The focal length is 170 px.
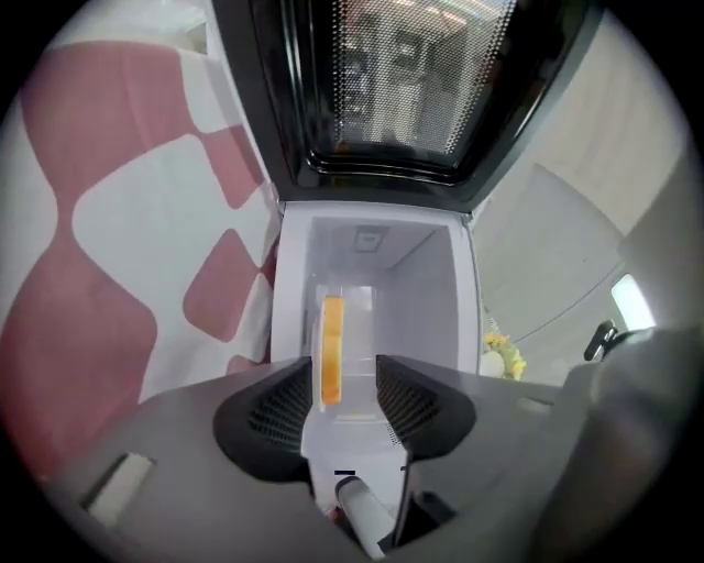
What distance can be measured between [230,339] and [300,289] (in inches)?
3.16

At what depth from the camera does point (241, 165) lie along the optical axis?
114 mm

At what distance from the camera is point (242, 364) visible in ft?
0.436

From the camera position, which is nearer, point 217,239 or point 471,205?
point 217,239

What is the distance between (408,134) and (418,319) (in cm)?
25.5

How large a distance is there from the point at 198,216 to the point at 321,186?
0.115m

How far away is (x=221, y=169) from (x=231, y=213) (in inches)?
1.42

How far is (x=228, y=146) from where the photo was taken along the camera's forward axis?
0.301 feet

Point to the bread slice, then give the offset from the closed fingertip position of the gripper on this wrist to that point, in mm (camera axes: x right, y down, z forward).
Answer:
(331, 348), offset (-25, 19, 44)

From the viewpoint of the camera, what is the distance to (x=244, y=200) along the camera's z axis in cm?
13.0

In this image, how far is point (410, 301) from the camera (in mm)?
298

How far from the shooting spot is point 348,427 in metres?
0.178

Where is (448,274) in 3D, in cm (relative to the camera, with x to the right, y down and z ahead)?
(12.3, 0.0, 18.6)

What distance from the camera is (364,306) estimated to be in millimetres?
422

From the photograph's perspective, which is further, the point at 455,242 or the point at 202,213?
the point at 455,242

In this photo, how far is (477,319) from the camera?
6.29 inches

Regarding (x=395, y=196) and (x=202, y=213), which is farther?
(x=395, y=196)

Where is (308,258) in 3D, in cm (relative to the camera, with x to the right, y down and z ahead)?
(-4.5, -1.7, 18.1)
